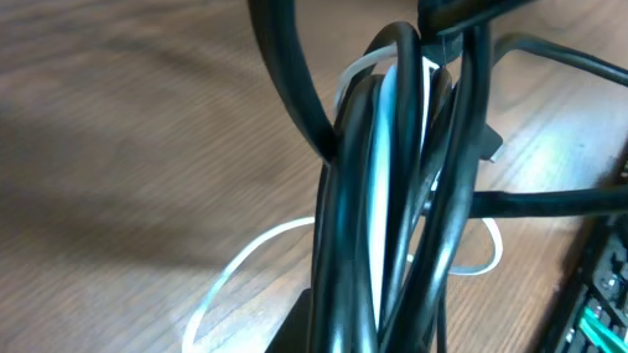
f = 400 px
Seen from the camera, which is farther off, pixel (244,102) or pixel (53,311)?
Probably pixel (244,102).
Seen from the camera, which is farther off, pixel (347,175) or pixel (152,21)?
Probably pixel (152,21).
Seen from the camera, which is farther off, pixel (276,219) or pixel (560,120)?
Probably pixel (560,120).
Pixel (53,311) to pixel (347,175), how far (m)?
My estimate is 0.217 metres.
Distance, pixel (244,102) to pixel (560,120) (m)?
Looks like 0.374 metres.
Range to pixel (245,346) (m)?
Close to 0.253 metres.
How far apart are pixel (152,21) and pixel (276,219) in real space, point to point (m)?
They're about 0.160 metres apart.
